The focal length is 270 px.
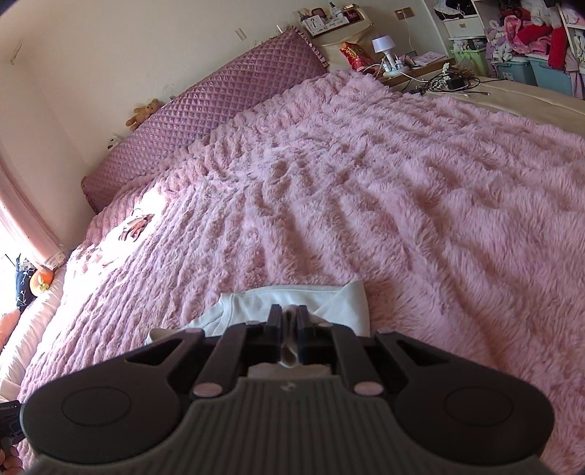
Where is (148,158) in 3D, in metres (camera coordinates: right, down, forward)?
(-1.012, -0.624, 1.734)

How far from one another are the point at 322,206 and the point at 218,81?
1.556m

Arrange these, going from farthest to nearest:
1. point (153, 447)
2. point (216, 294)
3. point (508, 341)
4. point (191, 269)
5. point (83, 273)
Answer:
point (83, 273), point (191, 269), point (216, 294), point (508, 341), point (153, 447)

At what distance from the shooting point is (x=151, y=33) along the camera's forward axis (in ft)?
4.730

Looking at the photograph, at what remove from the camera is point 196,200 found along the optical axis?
1.075 metres

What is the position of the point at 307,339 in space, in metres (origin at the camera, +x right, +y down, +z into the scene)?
(0.007, 0.033, 0.093)

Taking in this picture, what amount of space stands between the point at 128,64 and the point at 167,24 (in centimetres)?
44.9

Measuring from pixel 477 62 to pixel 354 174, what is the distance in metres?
2.032

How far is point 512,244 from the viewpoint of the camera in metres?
0.212

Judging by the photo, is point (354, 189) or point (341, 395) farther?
point (354, 189)

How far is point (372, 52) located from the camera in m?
1.362

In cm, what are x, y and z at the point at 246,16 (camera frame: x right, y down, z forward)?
(-30.7, -167.9, 147.8)

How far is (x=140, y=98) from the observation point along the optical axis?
1.724 m

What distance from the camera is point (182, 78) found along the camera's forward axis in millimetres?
1700

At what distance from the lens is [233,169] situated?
1.176 m

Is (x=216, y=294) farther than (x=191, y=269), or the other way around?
(x=191, y=269)

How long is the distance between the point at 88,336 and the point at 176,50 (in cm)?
201.6

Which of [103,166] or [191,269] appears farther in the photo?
[103,166]

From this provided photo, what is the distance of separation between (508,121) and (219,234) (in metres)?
0.736

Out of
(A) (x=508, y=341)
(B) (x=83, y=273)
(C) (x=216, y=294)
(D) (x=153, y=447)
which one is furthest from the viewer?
(B) (x=83, y=273)

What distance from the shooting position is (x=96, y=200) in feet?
5.989

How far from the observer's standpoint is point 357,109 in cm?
86.2

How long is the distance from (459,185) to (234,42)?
6.569 ft
